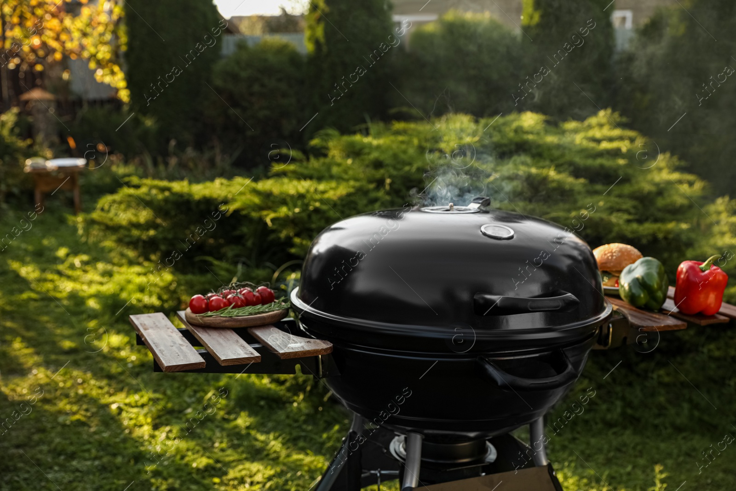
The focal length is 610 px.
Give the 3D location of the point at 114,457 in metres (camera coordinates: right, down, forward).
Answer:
(-1.46, 1.22, 3.51)

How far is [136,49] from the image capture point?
11094 mm

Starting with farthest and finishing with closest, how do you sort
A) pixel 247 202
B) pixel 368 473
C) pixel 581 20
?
pixel 581 20
pixel 247 202
pixel 368 473

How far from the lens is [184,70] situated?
11359 mm

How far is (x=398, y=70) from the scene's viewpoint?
33.2ft

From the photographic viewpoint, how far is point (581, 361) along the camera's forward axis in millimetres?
2143

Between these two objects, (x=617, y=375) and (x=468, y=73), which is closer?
(x=617, y=375)

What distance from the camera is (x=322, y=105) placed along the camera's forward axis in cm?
1042

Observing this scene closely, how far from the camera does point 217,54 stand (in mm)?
11984

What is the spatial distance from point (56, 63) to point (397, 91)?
309 inches

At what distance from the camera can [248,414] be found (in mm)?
4074

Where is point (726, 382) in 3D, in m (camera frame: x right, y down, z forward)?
(2.19, 0.84, 3.73)

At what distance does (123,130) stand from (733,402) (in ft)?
35.4

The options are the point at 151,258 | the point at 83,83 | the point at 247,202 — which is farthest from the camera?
the point at 83,83

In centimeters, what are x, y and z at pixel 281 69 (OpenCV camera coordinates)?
(-160, -327, 1132)

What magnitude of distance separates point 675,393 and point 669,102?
5182mm

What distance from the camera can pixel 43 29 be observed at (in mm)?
10930

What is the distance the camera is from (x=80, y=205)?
373 inches

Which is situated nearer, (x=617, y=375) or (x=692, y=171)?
(x=617, y=375)

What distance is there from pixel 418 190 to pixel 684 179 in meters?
1.97

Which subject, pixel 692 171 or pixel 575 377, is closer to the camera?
pixel 575 377

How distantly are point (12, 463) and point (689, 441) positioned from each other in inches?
155

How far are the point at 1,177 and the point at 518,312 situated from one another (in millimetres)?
9415
